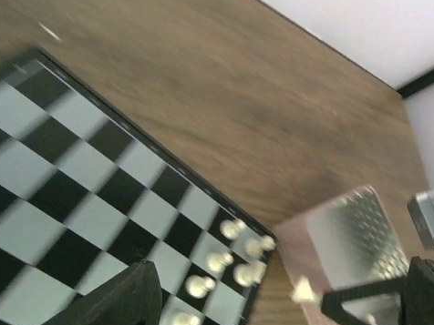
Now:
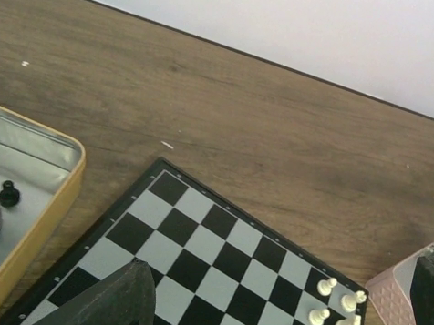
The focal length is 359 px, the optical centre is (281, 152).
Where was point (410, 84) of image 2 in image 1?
[352, 28]
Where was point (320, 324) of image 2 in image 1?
[219, 269]
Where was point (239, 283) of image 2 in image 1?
[126, 216]
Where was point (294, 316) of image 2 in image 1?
[189, 258]
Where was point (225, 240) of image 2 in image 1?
[116, 164]
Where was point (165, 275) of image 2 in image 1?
[25, 200]
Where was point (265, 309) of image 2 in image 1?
[154, 249]
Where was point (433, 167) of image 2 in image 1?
[358, 119]
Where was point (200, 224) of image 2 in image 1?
[83, 140]
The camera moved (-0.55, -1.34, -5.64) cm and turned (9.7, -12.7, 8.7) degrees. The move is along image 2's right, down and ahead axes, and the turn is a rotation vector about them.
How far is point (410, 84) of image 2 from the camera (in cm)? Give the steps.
In image 1: (352, 28)
Lens distortion: small
With the camera's turn undone = (352, 28) rotated by (-9.7, 12.7, -8.7) degrees = (418, 72)
Disparity in y = 72 - 84 = -12 px
Pixels from centre = 72 - 152 = -80 px
Depth = (focal length * move down - pixels from centre * move ahead) / disparity = (359 * (-1.34) - (-80) * (-5.64)) / (-12) = (-481.06 - 451.2) / (-12) = -932.26 / (-12) = 77.7 cm
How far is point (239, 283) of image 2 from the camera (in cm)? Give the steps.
In image 1: (126, 216)
Lens distortion: small
With the camera's turn undone = (126, 216) rotated by (-9.7, 12.7, -8.7) degrees = (224, 292)
Disparity in x = 224 - 239 = -15 px
Pixels from centre = 224 - 281 = -57 px
Depth = (focal length * move right - pixels from centre * move ahead) / disparity = (359 * (-0.55) - (-57) * (-5.64)) / (-15) = (-197.45 - 321.48) / (-15) = -518.93 / (-15) = 34.6 cm
